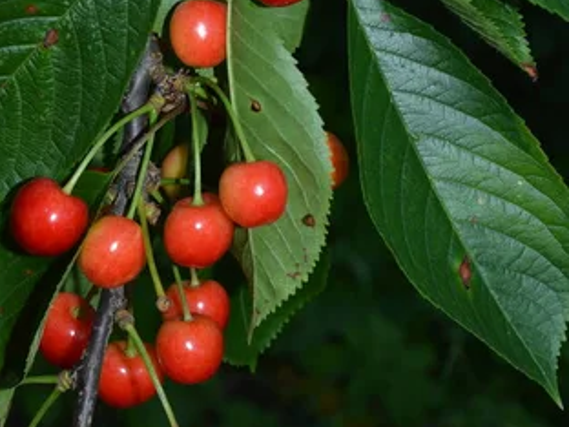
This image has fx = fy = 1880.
1. Point [227, 35] is how far from the green leaf near [285, 145]?
3.3 centimetres
2. Depth estimate for point [473, 278], please.
46.7 centimetres
3. Estimate the distance from the camera to the green leaf near [285, 145].
48.7 centimetres
4. I want to know how far point [61, 229] is from the large green leaf near [28, 70].
4.0 centimetres
5. Tell me the distance from the viewpoint to the large green leaf near [28, 70].
46.0 centimetres
6. I'd like to know the distance between point [473, 278] and point [103, 95].
10.2 centimetres
7. distance from camera to point [227, 35]?
47.9 centimetres
